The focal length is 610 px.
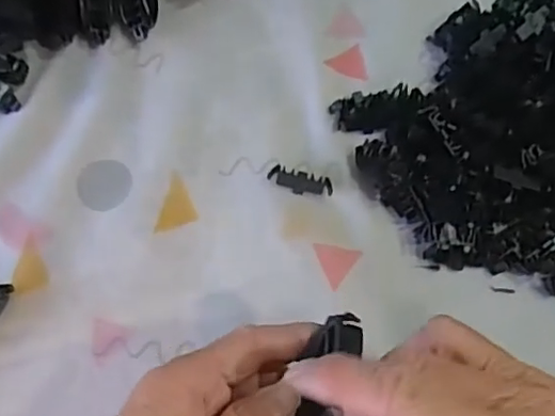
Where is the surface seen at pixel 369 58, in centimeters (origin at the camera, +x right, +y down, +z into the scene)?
(5.6, -9.0, 38.6)

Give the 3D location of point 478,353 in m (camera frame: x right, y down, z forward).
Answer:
(0.073, 0.053, 0.218)

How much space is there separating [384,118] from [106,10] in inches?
7.30

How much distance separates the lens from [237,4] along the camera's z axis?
40.5cm

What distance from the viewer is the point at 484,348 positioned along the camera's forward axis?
0.221 metres

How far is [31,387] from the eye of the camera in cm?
31.3

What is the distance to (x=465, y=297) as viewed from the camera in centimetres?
32.4

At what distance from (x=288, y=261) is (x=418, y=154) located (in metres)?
0.096

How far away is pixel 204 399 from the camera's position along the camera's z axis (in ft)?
0.751

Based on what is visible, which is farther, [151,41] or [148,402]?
[151,41]

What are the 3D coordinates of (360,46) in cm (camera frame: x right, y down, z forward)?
(5.1, -9.8, 39.0)

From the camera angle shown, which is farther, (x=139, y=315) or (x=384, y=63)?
(x=384, y=63)

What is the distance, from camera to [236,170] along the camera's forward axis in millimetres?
359

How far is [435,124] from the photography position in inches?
13.52

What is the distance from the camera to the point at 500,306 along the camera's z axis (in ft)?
1.057

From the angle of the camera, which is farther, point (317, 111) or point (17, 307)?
point (317, 111)

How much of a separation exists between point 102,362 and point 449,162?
216mm

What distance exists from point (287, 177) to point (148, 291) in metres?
0.099

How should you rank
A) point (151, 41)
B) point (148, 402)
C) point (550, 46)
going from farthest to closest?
point (151, 41), point (550, 46), point (148, 402)

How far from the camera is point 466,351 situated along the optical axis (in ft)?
0.718

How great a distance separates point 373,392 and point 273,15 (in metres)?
0.277

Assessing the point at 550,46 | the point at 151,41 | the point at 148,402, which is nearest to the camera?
the point at 148,402

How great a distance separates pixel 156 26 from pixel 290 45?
3.39 inches
